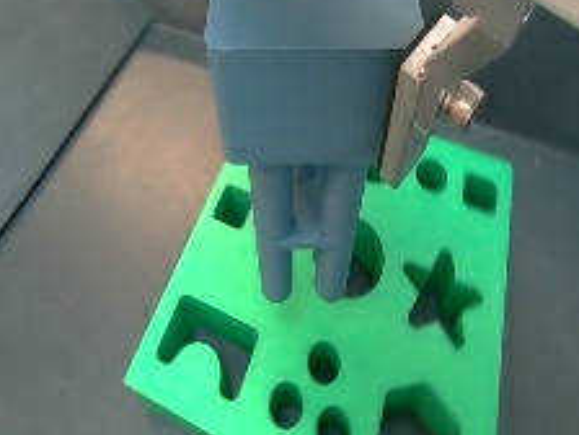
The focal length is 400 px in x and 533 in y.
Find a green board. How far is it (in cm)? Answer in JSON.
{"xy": [389, 387], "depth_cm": 25.8}
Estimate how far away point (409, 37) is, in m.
0.121
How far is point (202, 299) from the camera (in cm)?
28.8
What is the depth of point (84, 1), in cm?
46.0
